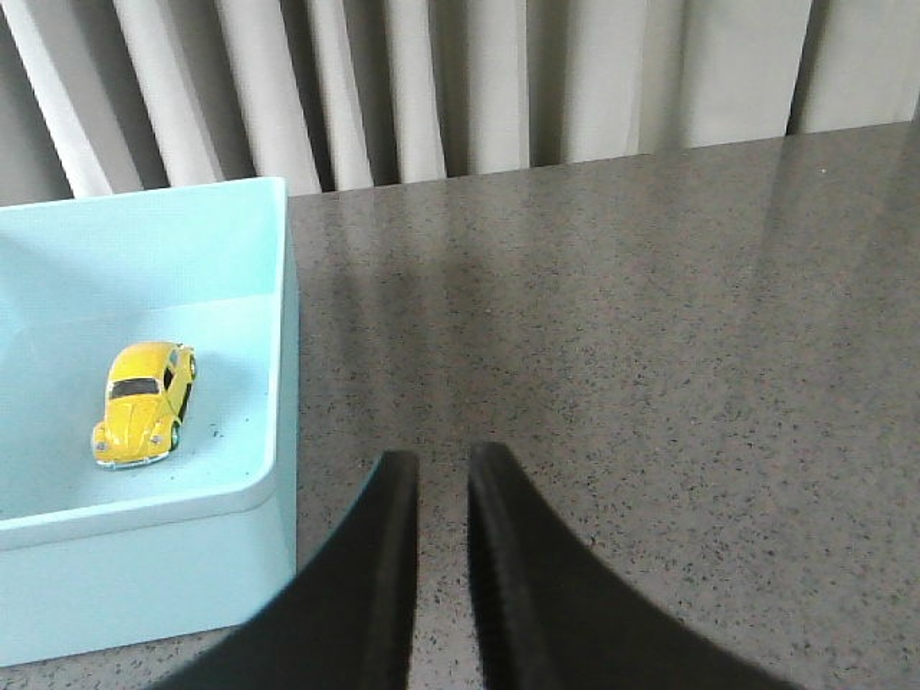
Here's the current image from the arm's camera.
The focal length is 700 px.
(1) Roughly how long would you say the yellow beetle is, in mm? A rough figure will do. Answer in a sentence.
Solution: At its longest, the yellow beetle measures roughly 84 mm.
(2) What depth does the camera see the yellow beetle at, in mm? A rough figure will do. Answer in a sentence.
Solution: The distance between the lens and the yellow beetle is 450 mm.
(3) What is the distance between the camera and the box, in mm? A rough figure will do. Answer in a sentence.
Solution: From where the picture was taken, the box is about 296 mm away.
